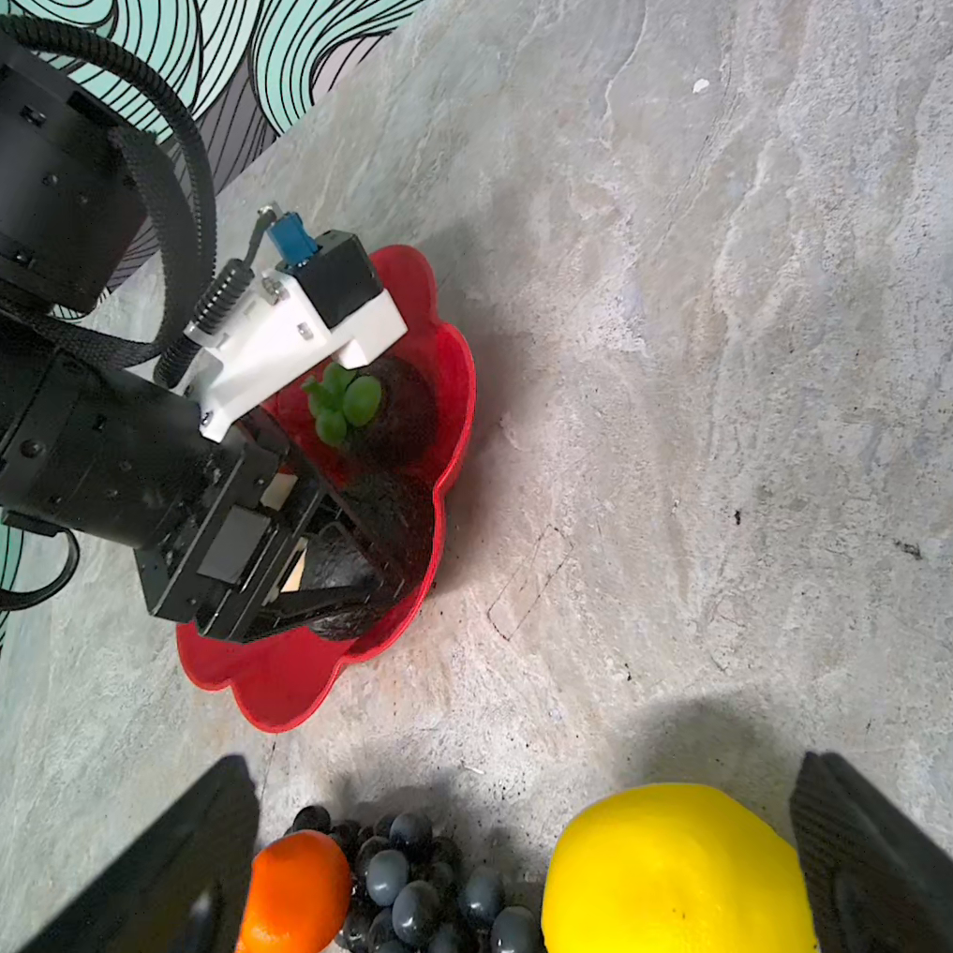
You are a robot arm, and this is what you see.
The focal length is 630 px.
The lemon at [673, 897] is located 117 mm from the end effector's fingertips.
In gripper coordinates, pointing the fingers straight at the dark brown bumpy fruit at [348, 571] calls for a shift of 74 mm left and 89 mm down.
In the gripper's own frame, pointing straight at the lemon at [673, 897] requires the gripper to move down.
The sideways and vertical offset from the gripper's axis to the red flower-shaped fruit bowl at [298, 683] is 111 mm left and 164 mm down.
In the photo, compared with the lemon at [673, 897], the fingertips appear higher.
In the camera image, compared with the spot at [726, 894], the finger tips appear higher.
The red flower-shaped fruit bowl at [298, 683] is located 261 mm from the end effector's fingertips.
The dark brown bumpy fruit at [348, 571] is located 198 mm from the end effector's fingertips.
